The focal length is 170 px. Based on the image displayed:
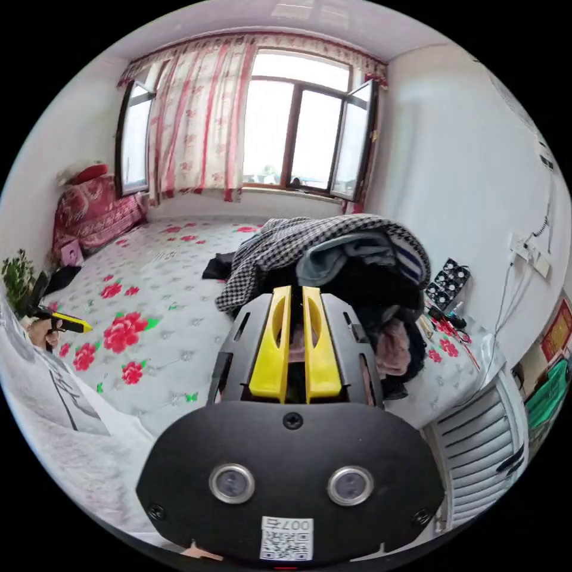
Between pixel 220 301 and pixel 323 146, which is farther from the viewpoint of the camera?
pixel 323 146

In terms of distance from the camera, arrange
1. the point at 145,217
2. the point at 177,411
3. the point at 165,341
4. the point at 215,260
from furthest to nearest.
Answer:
the point at 145,217 > the point at 215,260 > the point at 165,341 > the point at 177,411

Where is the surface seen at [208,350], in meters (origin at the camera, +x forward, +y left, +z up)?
(0.523, 0.275, -0.201)

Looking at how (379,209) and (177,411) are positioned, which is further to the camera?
(379,209)

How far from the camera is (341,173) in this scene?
70.44 inches

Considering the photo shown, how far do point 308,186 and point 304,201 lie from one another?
375mm

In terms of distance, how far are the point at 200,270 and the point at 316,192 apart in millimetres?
2008

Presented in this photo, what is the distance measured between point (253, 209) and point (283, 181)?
2.013 feet

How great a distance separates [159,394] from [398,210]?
2.195 m

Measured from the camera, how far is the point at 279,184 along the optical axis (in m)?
2.084

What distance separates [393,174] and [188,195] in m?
2.486

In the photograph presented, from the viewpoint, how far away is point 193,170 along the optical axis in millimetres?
1526

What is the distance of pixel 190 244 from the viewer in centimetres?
125.4

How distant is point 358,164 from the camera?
4.510 feet

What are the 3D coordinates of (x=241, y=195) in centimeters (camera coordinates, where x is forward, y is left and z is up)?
(187.2, 58.2, 123.1)

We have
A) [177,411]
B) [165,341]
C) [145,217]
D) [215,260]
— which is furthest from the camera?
[145,217]

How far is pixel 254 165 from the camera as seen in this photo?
1.864 meters

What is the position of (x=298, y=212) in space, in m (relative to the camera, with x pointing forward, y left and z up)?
(2.069, -0.145, 1.057)

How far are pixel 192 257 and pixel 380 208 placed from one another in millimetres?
2050

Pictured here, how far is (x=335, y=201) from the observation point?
2022 mm

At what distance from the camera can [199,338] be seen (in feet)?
1.818

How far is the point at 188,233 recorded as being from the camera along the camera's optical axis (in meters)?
1.479

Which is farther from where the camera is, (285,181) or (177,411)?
(285,181)
